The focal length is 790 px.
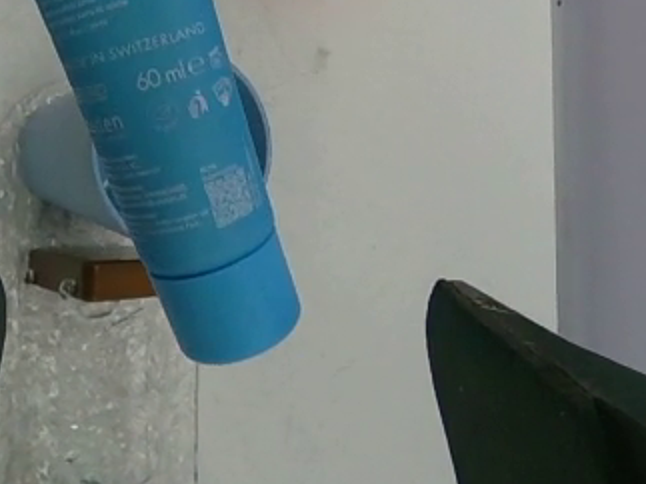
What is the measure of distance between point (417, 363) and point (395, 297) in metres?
0.06

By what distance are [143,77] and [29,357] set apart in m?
0.32

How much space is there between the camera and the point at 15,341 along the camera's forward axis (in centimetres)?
41.2

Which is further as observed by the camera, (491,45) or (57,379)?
(491,45)

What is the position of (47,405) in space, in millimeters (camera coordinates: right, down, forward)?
(-152, 90, 426)

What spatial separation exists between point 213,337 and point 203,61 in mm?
56

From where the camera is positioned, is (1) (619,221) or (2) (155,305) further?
(1) (619,221)

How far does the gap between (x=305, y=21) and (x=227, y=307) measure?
401 mm

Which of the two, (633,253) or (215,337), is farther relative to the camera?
(633,253)

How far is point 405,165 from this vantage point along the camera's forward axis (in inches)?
23.40

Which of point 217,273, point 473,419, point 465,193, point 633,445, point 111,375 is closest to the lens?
point 633,445

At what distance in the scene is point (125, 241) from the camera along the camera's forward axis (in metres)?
0.44

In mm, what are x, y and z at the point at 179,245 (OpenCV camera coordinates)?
(-28, 1, 152)

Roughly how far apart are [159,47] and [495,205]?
0.55m

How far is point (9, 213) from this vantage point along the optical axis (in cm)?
40.4

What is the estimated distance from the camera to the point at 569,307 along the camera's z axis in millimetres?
750

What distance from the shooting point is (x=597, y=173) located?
73.2cm

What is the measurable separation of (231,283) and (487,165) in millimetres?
523

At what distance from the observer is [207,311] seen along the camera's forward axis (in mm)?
158

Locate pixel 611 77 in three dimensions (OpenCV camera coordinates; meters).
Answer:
(0.249, -0.145, 0.710)

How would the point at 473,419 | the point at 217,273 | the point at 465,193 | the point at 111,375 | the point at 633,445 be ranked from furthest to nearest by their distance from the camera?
the point at 465,193 > the point at 111,375 > the point at 217,273 > the point at 473,419 > the point at 633,445

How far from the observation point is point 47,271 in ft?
1.29

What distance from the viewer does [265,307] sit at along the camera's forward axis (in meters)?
0.16
